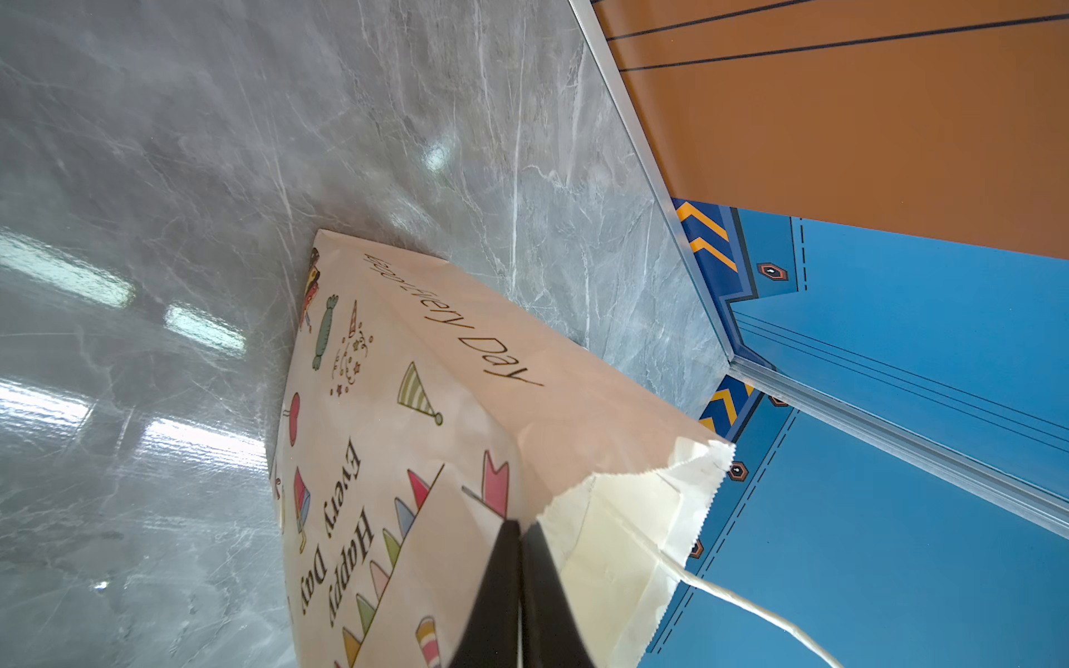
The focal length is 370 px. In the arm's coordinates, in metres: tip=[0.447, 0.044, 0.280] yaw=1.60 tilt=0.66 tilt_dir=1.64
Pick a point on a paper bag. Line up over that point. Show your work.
Paper bag: pixel (454, 421)
Where the gripper would land: (327, 293)
Error right in the image ~ -0.002 m
Error up in the image ~ 0.016 m (as if seen from straight overhead; perspective puts the point's pixel below the landing spot)
Image right, in the arm's axes = (cos(yaw), sin(yaw)) = (cos(1.60), sin(1.60)) = (-0.029, 1.000)
Image up, in the arm's axes = (-sin(yaw), cos(yaw)) = (-1.000, -0.029)
Move = error right * image right + error up * image up = -0.002 * (-0.029, 1.000) + 0.016 * (-1.000, -0.029) = (-0.016, -0.002) m
Goal = tip + move = (0.447, 0.044) + (-0.016, -0.002) = (0.431, 0.042) m
Distance to move = sqrt((-0.016)**2 + (-0.002)**2) = 0.016 m
Lined up before the move (within 0.02 m)? 0.016 < 0.02, so yes
